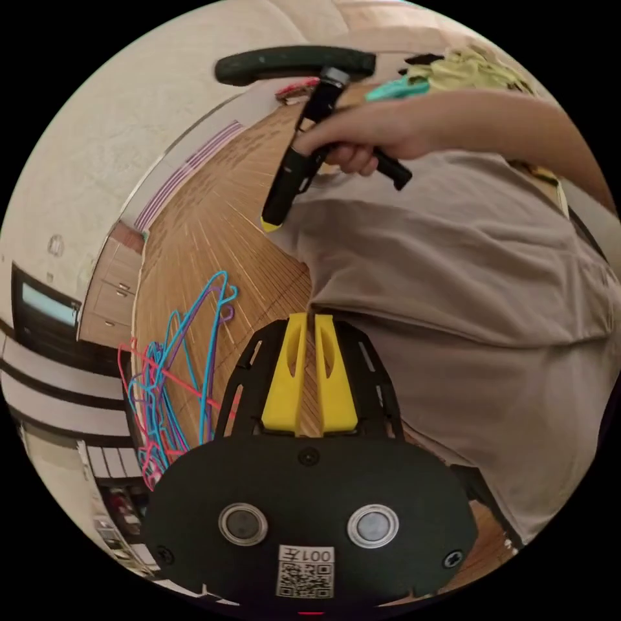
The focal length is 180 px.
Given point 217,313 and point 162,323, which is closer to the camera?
point 217,313

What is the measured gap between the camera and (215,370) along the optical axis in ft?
0.843

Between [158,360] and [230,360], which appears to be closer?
[230,360]

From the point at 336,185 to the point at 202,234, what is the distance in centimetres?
41.7

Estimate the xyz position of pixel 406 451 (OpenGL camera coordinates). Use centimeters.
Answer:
(3.0, -4.5, -4.5)

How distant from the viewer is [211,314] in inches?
11.87

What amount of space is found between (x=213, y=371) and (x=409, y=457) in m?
0.274

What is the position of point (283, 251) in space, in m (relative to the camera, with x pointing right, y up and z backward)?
(-0.049, 0.096, -0.271)

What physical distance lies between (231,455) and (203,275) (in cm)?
40.7

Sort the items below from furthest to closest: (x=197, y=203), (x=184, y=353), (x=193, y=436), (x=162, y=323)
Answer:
(x=197, y=203), (x=162, y=323), (x=184, y=353), (x=193, y=436)

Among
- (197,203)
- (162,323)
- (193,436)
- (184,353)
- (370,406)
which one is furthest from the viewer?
(197,203)

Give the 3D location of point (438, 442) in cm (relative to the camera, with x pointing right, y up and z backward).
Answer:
(11.6, -12.1, -12.1)

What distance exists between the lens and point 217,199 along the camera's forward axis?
1.649 ft

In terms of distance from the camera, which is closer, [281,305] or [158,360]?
[281,305]

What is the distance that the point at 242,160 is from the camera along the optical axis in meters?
0.584

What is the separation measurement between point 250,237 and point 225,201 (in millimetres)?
282

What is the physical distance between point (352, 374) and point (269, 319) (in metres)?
0.180

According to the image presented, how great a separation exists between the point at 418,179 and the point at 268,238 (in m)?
0.269

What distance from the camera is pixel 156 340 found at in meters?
0.386

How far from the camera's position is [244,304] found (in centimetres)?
27.0

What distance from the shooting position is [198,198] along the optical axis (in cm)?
63.9

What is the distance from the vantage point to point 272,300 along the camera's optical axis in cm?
24.9

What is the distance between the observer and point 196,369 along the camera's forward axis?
0.911 ft
